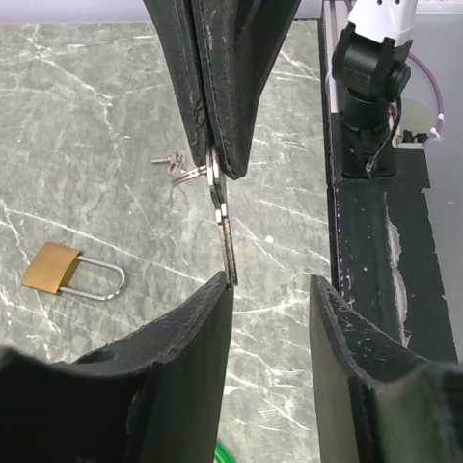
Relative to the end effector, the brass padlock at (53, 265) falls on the left.
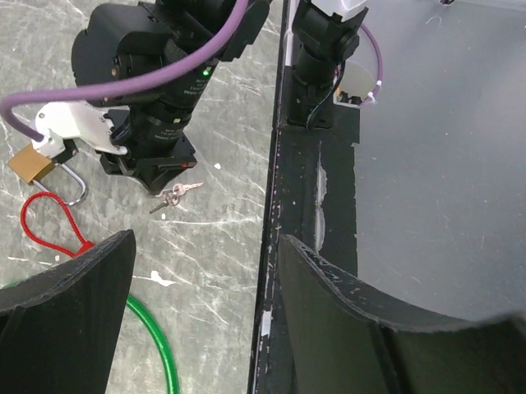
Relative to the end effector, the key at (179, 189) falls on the left.
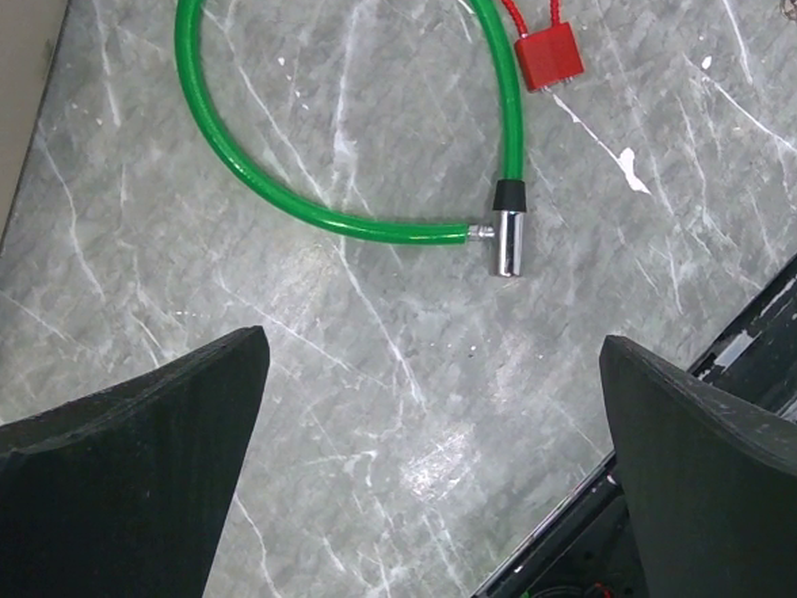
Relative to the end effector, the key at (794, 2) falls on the right.
